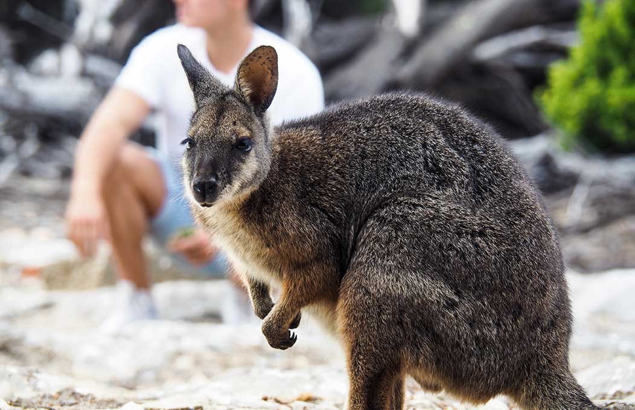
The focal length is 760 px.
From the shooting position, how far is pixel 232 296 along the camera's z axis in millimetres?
6125

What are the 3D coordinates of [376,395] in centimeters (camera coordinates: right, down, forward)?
(22, 72, 286)

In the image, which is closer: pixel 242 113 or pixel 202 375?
pixel 242 113

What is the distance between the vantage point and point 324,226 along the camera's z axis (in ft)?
10.2

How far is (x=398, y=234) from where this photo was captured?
291 cm

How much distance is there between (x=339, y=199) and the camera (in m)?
3.14

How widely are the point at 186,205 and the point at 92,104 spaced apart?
18.8ft

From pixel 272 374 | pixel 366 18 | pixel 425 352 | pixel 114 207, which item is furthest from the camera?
pixel 366 18

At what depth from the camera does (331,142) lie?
3.29m

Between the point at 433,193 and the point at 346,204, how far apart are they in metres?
0.36

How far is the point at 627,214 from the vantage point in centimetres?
771

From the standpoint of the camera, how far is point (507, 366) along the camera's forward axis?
9.38 ft

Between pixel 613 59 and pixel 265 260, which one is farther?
pixel 613 59

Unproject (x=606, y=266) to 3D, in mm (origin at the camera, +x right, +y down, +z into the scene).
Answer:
(2713, 575, 7168)

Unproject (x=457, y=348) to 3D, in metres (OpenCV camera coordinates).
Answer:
(0.52, 0.53, 2.82)

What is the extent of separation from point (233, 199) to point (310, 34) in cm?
777

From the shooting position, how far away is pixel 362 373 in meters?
2.85

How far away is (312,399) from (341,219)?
969 mm

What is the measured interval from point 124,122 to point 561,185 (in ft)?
16.2

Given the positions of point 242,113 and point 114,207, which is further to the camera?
point 114,207

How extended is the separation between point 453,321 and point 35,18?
363 inches

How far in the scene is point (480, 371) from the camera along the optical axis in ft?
9.31

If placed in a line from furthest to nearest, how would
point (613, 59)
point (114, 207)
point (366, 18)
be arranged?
point (366, 18) → point (613, 59) → point (114, 207)
